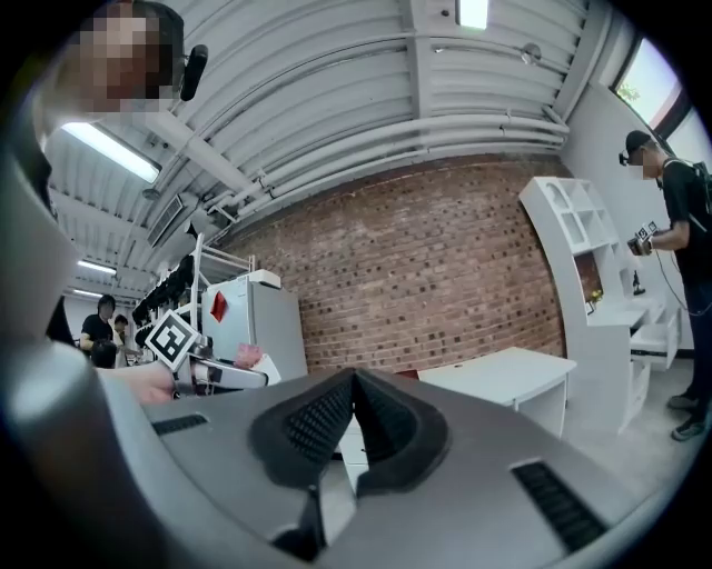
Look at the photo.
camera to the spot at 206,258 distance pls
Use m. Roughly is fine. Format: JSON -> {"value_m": 1.2}
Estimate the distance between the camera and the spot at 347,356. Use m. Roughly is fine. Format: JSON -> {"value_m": 1.2}
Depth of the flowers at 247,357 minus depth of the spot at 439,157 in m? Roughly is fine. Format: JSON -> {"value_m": -1.1}
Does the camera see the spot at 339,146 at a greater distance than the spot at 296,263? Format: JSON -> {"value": false}
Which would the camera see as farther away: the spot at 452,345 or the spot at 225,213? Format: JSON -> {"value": "spot at 225,213"}
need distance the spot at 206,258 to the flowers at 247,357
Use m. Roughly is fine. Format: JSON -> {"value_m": 1.6}
